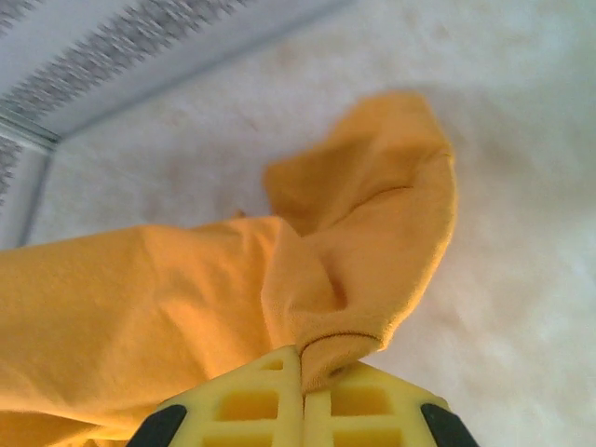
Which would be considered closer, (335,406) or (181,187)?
(335,406)

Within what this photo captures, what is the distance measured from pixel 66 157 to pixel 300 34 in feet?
1.704

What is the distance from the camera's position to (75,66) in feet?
1.920

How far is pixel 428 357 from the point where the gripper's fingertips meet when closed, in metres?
0.203

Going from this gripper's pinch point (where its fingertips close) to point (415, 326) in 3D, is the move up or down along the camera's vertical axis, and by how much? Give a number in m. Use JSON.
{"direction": "down", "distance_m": 0.039}

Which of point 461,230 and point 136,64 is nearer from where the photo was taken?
point 461,230

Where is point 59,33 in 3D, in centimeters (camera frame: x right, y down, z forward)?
(-34.7, -28.2, 52.6)

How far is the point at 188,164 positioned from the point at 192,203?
62 mm

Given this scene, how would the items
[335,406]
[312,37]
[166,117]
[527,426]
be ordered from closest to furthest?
1. [335,406]
2. [527,426]
3. [312,37]
4. [166,117]

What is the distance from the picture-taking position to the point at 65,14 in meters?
0.495

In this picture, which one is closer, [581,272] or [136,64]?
[581,272]

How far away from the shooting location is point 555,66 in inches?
10.96

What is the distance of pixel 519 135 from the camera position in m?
0.277

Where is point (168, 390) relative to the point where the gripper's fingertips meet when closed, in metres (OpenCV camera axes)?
(-0.076, 0.059, 0.117)

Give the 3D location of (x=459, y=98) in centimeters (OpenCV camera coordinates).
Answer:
(13.8, -11.1, 31.1)

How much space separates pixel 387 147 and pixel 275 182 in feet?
0.440

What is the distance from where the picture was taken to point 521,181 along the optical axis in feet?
0.876

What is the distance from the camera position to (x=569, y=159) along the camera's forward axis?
0.254 metres

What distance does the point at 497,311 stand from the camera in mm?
250

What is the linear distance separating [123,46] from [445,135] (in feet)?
1.611

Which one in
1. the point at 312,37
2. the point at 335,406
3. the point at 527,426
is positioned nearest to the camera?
the point at 335,406

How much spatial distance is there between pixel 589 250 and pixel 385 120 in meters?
0.177

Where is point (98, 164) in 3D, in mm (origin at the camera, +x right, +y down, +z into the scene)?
(-339, -107, 617)

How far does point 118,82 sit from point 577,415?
2.331ft

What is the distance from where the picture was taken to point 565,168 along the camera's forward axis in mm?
254

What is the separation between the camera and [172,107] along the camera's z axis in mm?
547

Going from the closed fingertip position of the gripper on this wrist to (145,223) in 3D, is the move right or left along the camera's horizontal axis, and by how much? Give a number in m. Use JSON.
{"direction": "left", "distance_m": 0.207}
